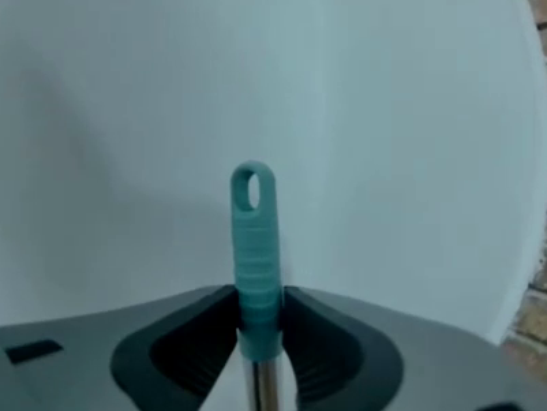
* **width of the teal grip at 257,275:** 2.4 cm.
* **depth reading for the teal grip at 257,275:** 9.6 cm.
